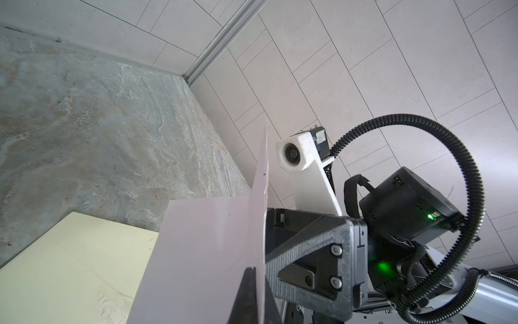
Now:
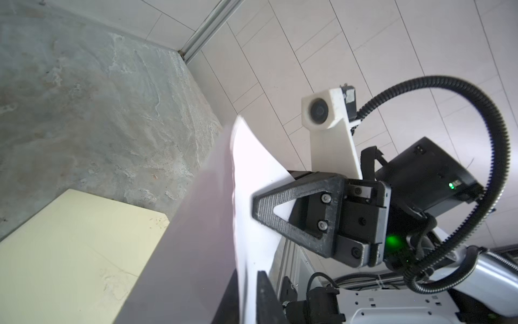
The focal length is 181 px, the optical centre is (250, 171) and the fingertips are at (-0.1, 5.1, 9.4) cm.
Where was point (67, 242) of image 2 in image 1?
[67, 265]
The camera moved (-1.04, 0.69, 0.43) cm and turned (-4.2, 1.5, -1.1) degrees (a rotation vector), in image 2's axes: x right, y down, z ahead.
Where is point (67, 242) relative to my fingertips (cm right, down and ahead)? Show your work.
Same point in image 1: (67, 265)
Lens distortion: small
With the camera's turn undone = (67, 265) rotated by (4.2, -1.5, 1.1) degrees = (62, 248)
Disparity in y = 248 - 242 = 6 px, too small to triangulate
Depth by eye ≈ 20.8 cm
Right of the camera ≈ -21.1 cm
Down from the camera ≈ 7.5 cm
Offset = (right, down, depth) - fingertips = (-21.1, 7.5, 20.8) - (-0.1, 5.1, 9.4) = (-21.0, 2.4, 11.4) cm
Between the fingers? no
